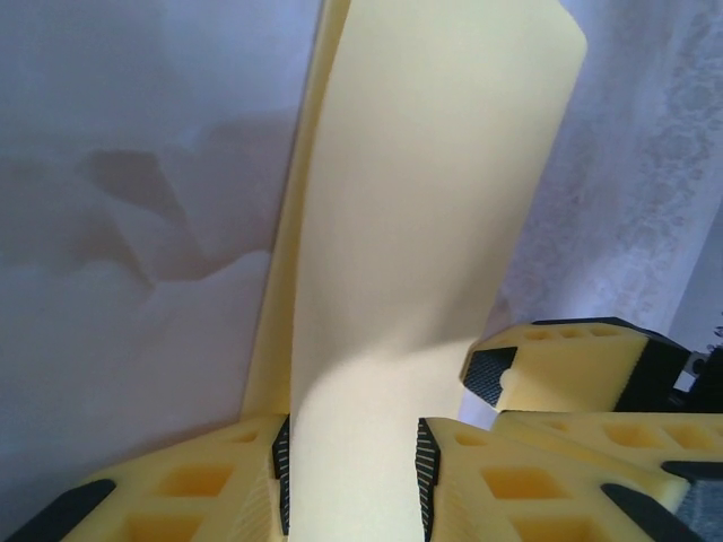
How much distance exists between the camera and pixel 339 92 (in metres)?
0.082

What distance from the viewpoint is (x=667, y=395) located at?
6.07 inches

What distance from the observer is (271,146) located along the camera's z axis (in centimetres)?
7.6

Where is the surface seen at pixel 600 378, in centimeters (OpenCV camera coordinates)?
(8.6, 3.6, 15.4)

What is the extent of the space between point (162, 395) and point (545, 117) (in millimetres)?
133

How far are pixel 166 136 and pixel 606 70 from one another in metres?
0.164

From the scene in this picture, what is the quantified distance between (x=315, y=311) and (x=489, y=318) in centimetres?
8.5

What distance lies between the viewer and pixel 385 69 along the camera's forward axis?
0.287ft

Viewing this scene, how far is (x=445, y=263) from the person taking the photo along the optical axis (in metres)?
0.126

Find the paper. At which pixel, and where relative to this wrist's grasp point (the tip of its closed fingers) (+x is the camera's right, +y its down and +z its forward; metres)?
[429,203], offset (0.018, -0.052, 0.018)

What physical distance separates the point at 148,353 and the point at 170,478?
20 mm

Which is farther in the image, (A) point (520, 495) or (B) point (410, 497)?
(B) point (410, 497)

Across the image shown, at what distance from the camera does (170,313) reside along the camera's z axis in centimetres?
7.2

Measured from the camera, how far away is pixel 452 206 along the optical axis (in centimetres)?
11.9

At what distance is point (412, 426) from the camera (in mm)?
144

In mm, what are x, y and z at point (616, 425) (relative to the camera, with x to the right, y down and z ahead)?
(61, 35, 102)

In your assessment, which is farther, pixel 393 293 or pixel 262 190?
pixel 393 293

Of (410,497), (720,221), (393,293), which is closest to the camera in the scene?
(393,293)
